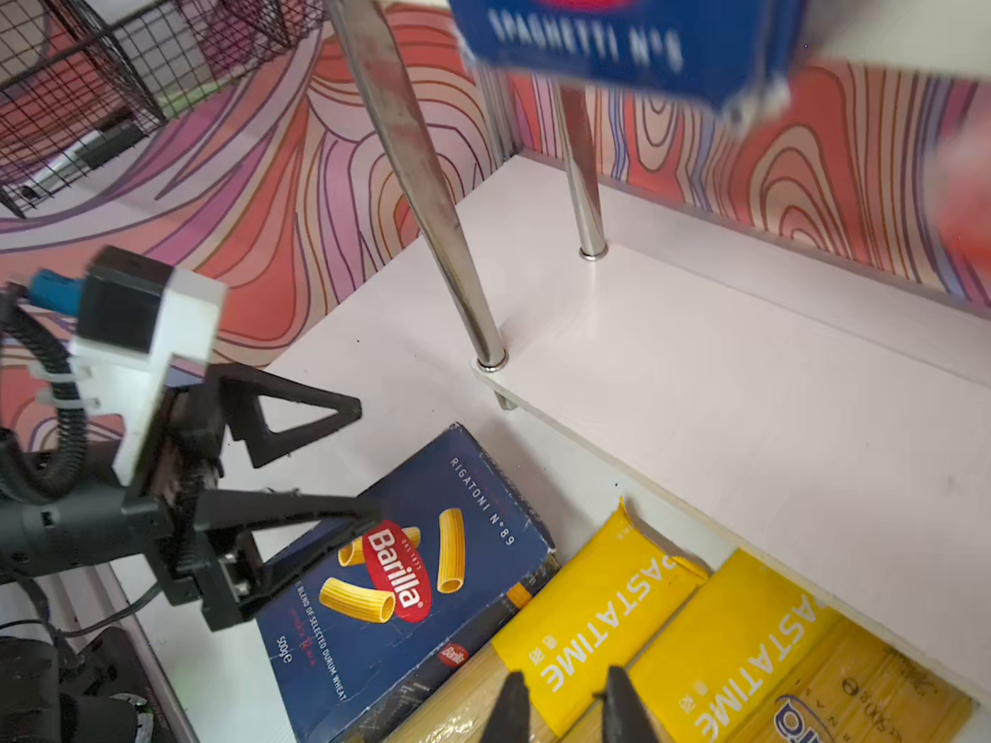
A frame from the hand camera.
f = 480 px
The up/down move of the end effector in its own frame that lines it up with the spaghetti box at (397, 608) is 17 cm down.
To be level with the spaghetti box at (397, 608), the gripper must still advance 19 cm.
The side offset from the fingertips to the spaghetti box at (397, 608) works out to 11 cm to the left.
